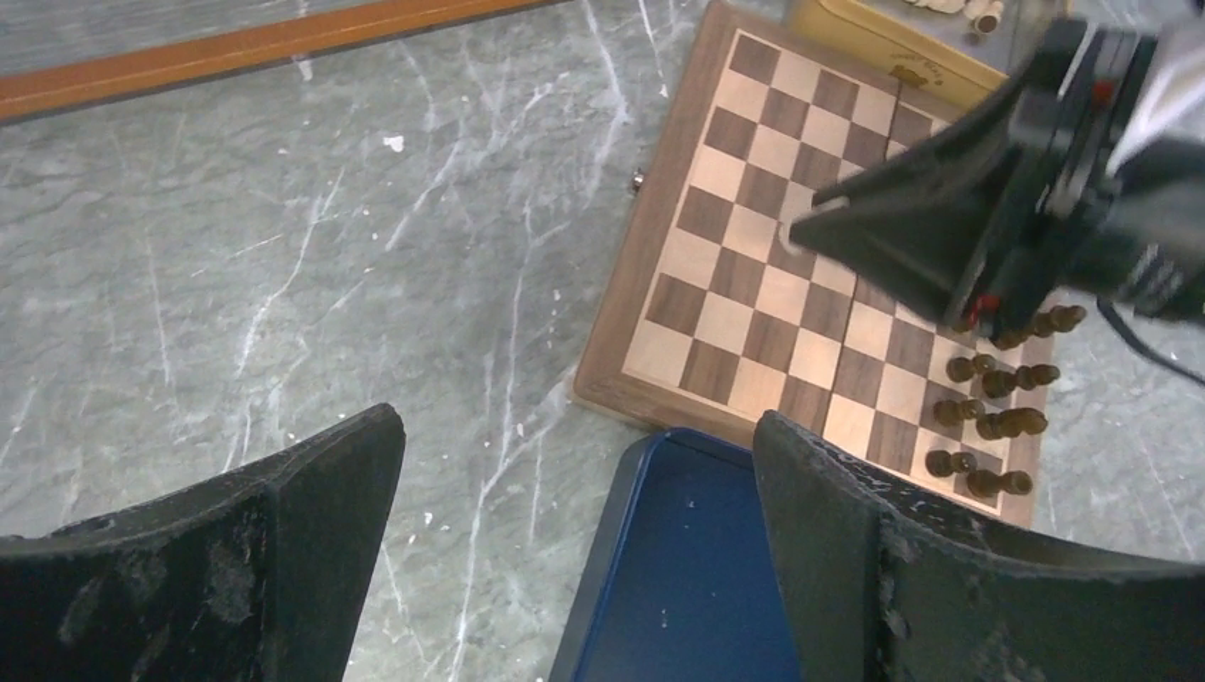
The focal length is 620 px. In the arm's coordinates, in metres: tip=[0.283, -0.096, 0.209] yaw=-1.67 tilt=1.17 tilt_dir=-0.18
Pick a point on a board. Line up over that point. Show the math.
Board: pixel (742, 327)
Spot straight below the gripper: (520, 473)
Gap right in the picture ≈ 0.122 m
Gap up in the picture ≈ 0.085 m
Picture right, in the arm's axes = (cos(yaw), sin(yaw)) = (cos(-1.67), sin(-1.67)) = (-0.099, -0.995)
Picture up, in the arm's axes = (-sin(yaw), cos(yaw)) = (0.995, -0.099)
Move = gap right × picture right + gap up × picture up = 0.122 × (-0.099, -0.995) + 0.085 × (0.995, -0.099) = (0.072, -0.130) m
New position = tip + move = (0.283, -0.096) + (0.072, -0.130) = (0.355, -0.226) m
Length of the move = √(0.072² + (-0.130)²) = 0.149 m
Lined up to begin with (within 0.02 m)? 0.149 ≥ 0.02, so no
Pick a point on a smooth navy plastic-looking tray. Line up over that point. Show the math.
Smooth navy plastic-looking tray: pixel (679, 614)
Spot straight below the gripper: (520, 473)
Gap right in the picture ≈ 0.090 m
Gap up in the picture ≈ -0.074 m
Picture right, in the arm's axes = (cos(yaw), sin(yaw)) = (cos(-1.67), sin(-1.67)) = (-0.099, -0.995)
Picture up, in the arm's axes = (-sin(yaw), cos(yaw)) = (0.995, -0.099)
Move = gap right × picture right + gap up × picture up = 0.090 × (-0.099, -0.995) + (-0.074) × (0.995, -0.099) = (-0.083, -0.082) m
New position = tip + move = (0.283, -0.096) + (-0.083, -0.082) = (0.200, -0.178) m
Length of the move = √((-0.083)² + (-0.082)²) = 0.117 m
Lined up to begin with (within 0.02 m)? 0.117 ≥ 0.02, so no
